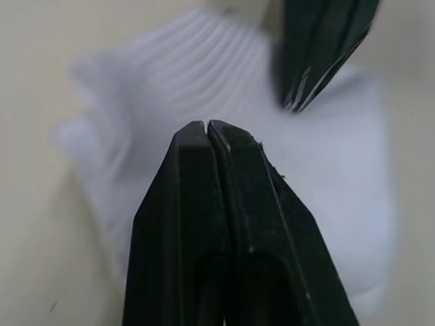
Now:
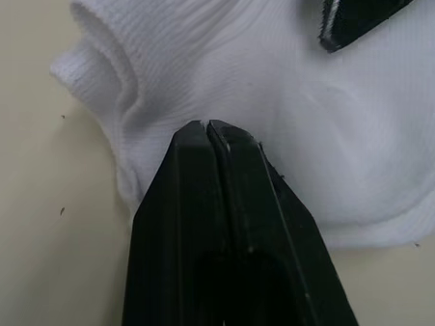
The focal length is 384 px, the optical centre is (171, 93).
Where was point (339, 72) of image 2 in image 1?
hidden
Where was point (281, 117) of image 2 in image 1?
hidden
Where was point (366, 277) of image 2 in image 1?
out of view
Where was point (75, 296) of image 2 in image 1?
out of view
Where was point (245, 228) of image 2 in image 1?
on the gripper
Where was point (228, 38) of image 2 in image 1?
hidden
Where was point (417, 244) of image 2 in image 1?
out of view
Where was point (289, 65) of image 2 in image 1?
hidden
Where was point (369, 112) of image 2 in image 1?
hidden
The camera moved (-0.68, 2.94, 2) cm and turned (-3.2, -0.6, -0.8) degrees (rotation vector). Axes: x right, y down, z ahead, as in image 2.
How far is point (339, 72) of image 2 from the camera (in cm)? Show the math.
Same point in image 1: hidden, so can't triangulate
Estimated depth ≈ 9.9 cm
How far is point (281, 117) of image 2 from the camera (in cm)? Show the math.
Same point in image 1: hidden, so can't triangulate
Estimated depth ≈ 9.6 cm
